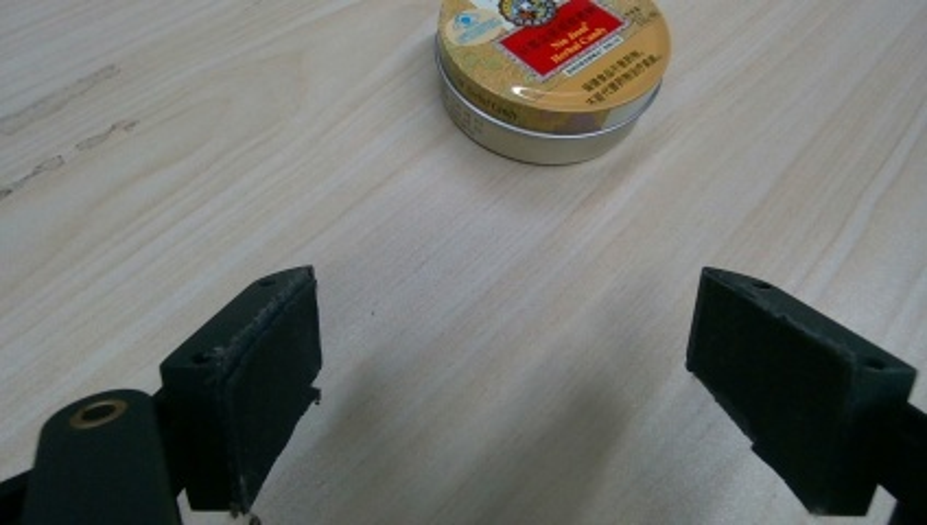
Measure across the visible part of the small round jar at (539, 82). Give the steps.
Real size ≈ 6.2 cm
Endpoints: (442, 82), (659, 82)
Size in pixels = 659 - 442 = 217 px
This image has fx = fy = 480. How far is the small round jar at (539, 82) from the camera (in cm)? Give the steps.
Distance = focal length * real size / size in pixels = 480 * 6.2 / 217 = 13.7 cm
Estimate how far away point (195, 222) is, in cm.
13.5
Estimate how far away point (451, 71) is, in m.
0.136
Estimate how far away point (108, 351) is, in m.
0.118
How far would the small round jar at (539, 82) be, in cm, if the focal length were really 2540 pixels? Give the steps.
Distance = focal length * real size / size in pixels = 2540 * 6.2 / 217 = 72.6 cm
